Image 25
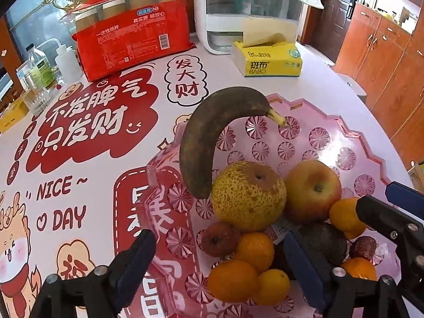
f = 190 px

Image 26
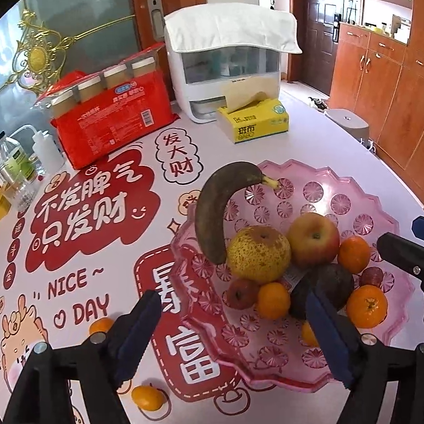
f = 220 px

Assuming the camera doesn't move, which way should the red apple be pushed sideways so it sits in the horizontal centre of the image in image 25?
left
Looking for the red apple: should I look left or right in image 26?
right
